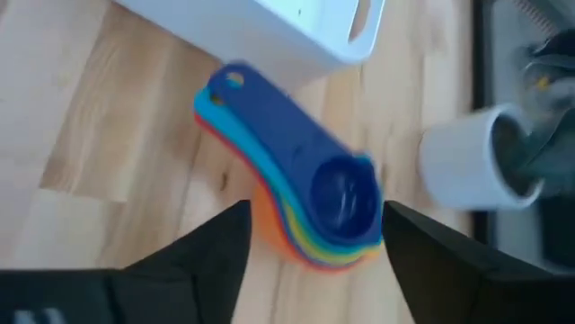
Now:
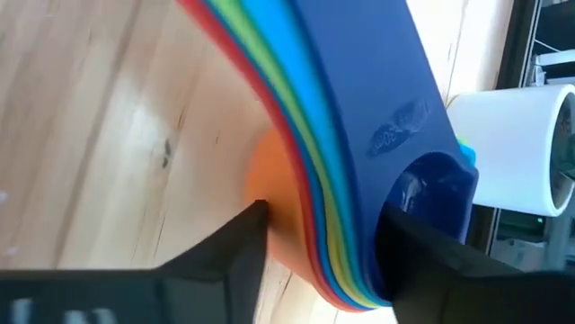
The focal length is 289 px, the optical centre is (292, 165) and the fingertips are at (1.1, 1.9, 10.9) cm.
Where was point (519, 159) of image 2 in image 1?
[471, 166]
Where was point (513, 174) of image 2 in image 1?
[470, 178]
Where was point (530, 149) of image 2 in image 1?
[475, 158]
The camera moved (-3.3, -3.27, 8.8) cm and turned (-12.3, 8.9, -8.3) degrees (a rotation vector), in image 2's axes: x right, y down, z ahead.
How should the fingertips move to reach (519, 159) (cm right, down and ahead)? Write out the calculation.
Match in image 1: (471, 166)
Lens distortion: small
Corrected for the turn = (471, 166) rotated by (12.3, -8.9, 8.3) degrees = (418, 127)
Shift in x = 418 − 519 = -101 px
Pixels from centre = 418 − 292 = 126 px
Depth = (focal length × move right − pixels from centre × move ahead) ÷ shift = (289 × (-3.3) − 126 × 8.8) ÷ (-101) = (-953.7 − 1108.8) ÷ (-101) = -2062.5 ÷ (-101) = 20.4 cm
Right of the camera ≈ 16.3 cm
Down from the camera ≈ -0.4 cm
From the fingertips = (right, down, depth) − fingertips = (16.3, -0.4, 20.4) − (1.1, 1.9, 10.9) = (15.2, -2.3, 9.5) cm
Between the fingers? no
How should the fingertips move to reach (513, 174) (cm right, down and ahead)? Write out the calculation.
Match in image 1: (470, 178)
Lens distortion: small
Corrected for the turn = (470, 178) rotated by (12.3, -8.9, 8.3) degrees = (415, 138)
Shift in x = 415 − 513 = -98 px
Pixels from centre = 415 − 292 = 123 px
Depth = (focal length × move right − pixels from centre × move ahead) ÷ shift = (289 × (-3.3) − 123 × 8.8) ÷ (-98) = (-953.7 − 1082.4) ÷ (-98) = -2036.1 ÷ (-98) = 20.8 cm
Right of the camera ≈ 16.2 cm
Down from the camera ≈ 0.6 cm
From the fingertips = (right, down, depth) − fingertips = (16.2, 0.6, 20.8) − (1.1, 1.9, 10.9) = (15.1, -1.3, 9.9) cm
Between the fingers? no
